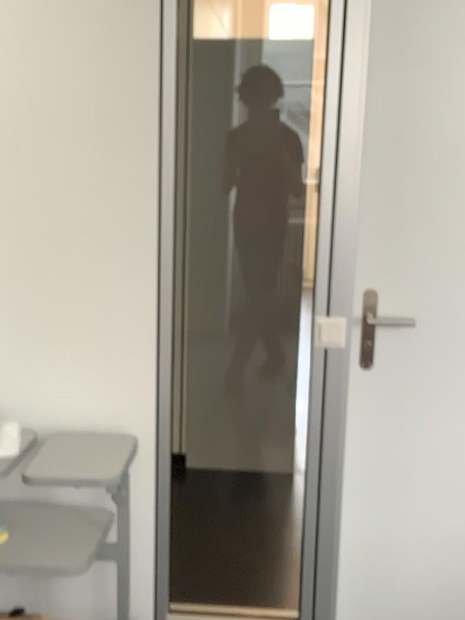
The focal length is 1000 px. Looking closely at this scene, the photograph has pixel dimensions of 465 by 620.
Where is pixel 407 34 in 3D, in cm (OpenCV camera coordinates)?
(46, -72, 266)

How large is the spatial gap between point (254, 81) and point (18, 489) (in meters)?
2.25

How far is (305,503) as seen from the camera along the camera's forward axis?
2.88 metres

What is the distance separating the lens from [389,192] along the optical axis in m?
2.74

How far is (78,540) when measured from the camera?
2641 mm

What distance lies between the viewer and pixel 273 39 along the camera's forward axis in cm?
416

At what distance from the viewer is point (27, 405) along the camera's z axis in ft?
9.38

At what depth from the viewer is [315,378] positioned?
9.19 ft

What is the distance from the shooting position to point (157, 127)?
8.73 ft

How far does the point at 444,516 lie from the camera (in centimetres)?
291

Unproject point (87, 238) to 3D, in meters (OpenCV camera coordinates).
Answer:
(-0.40, -0.20, 2.76)

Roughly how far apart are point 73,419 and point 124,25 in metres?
1.10

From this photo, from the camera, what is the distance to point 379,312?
9.20 ft

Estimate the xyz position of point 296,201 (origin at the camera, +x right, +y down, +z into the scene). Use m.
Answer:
(0.27, -0.46, 4.27)
